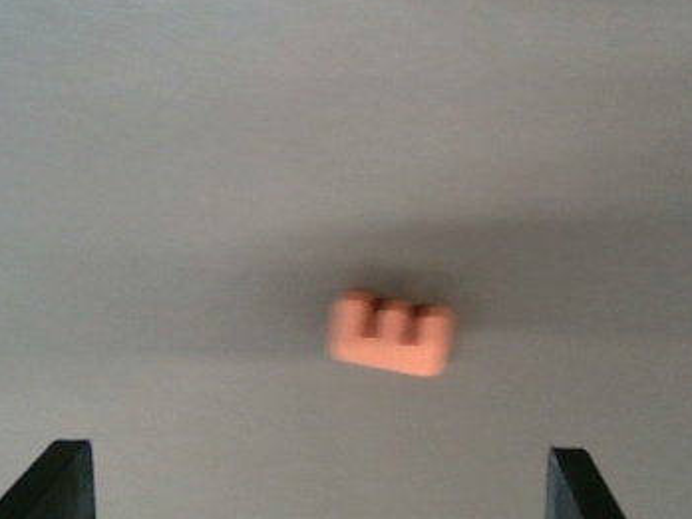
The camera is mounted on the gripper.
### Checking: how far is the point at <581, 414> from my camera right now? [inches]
around 9.1 inches

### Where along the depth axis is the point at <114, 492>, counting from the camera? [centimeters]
around 27.4 centimeters

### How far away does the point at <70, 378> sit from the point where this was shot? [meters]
around 0.258 meters

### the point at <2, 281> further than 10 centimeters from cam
yes

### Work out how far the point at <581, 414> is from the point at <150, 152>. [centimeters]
around 14.8 centimeters

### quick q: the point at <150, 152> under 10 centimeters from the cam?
no

